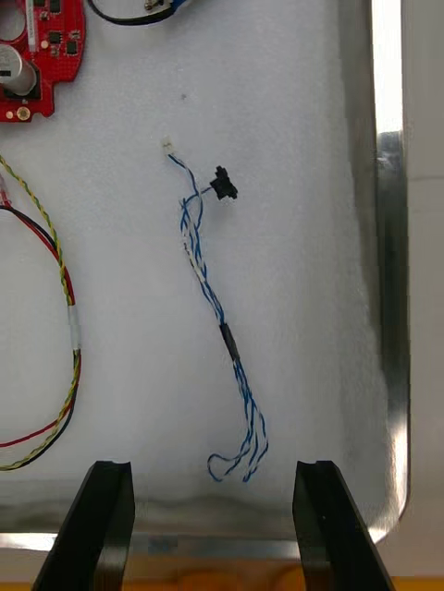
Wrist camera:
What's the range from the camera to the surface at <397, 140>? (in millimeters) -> Maybe 149 mm.
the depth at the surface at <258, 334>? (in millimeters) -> The surface at <258, 334> sits about 185 mm away.
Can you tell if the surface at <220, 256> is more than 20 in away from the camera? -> no
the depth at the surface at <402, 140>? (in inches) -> It's 5.8 in away.
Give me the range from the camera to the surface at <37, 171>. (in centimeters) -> Somewhere near 18.6 cm.
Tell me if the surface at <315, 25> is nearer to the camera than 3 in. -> no
